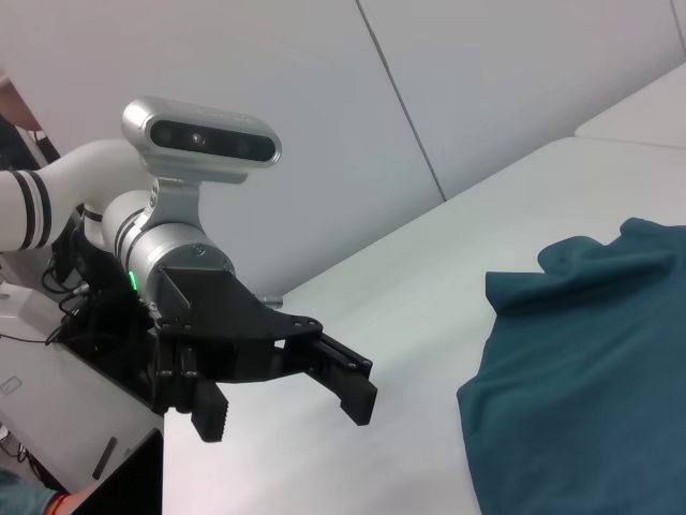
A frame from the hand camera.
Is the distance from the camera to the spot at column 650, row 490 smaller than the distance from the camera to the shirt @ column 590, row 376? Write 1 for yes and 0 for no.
1
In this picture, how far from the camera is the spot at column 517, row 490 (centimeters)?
~36.6 centimeters
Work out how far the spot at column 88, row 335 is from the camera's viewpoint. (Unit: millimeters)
~1738 millimeters
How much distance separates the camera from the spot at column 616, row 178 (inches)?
~26.2 inches
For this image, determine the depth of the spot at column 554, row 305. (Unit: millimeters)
~502 millimeters
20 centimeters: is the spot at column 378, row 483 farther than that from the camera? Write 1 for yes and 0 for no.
1
